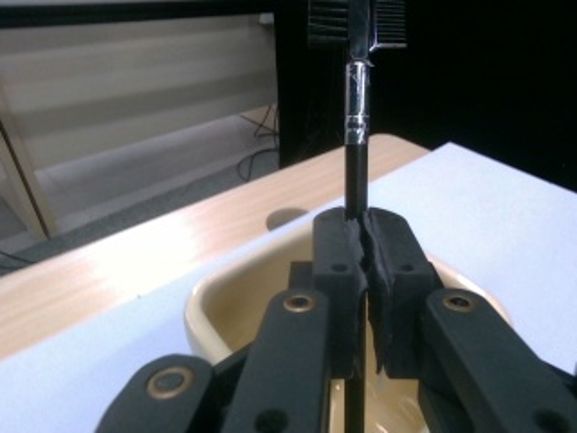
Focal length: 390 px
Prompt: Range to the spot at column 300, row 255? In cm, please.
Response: Roughly 14.4 cm from the viewpoint.

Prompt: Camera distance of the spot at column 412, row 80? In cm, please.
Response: I'd say 100.2 cm.

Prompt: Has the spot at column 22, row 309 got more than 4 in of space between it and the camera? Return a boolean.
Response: True

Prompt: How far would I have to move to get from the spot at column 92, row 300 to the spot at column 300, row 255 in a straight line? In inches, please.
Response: Just about 8.1 in.

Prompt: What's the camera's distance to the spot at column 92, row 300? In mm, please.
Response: Its depth is about 287 mm.

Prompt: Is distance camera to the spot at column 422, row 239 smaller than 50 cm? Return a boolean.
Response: True

